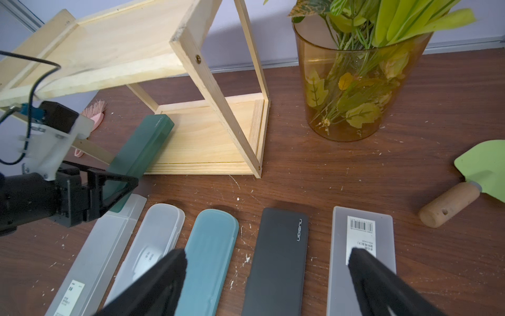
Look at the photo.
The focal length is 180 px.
so is the wooden handle left of the tool tip or what
no

How far past the fingertips, in the pointing direction, is the wooden handle in cm?
approx. 9.9 cm

How far does the TCP still need to travel forward to reach the level of the teal case at <213, 237> in cm?
approx. 13.8 cm

how far from the frosted grey case at <342, 304> are the gripper tips right now
(in cm)
approx. 17.6 cm

The gripper needs to line up with the teal case at <213, 237>; what side-to-side move does that take in cm?
7.5 cm to the left

